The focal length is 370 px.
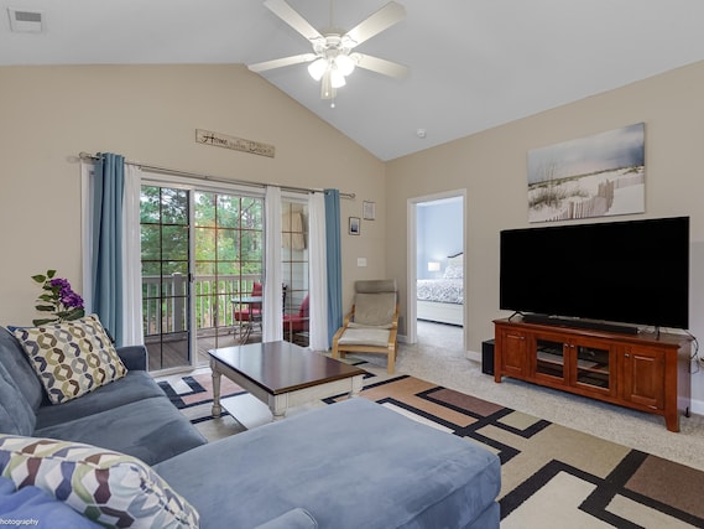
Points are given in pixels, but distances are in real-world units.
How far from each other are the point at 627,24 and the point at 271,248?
12.3ft

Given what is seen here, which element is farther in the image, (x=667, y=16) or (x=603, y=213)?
(x=603, y=213)

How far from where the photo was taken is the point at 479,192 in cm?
441

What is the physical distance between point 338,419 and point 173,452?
0.67m

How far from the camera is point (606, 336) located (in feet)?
9.50

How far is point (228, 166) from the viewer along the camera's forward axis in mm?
4183

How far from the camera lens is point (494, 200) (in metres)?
4.27

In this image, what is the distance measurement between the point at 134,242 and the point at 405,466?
332cm

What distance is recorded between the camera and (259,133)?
442 centimetres

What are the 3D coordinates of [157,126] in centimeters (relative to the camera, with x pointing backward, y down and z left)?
(-371, -137, 194)

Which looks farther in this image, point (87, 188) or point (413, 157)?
point (413, 157)

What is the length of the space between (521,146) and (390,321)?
2.56 meters

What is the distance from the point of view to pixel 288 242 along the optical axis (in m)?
4.83

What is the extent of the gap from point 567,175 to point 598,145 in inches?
13.5

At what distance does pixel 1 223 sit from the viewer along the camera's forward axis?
9.79 ft

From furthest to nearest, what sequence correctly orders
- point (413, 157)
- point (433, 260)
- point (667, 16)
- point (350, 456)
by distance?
point (433, 260)
point (413, 157)
point (667, 16)
point (350, 456)

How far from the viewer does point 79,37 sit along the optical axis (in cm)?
285

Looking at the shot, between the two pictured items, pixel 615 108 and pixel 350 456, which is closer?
pixel 350 456

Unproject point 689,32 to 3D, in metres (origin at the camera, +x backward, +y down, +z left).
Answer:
(-2.70, -1.65, -2.41)

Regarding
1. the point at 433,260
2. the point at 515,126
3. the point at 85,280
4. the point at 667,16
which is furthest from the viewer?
the point at 433,260

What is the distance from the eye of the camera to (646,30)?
2751mm

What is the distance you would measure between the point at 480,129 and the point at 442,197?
932 mm

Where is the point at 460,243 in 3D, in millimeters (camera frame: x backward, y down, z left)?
(-8766, -491, -2544)
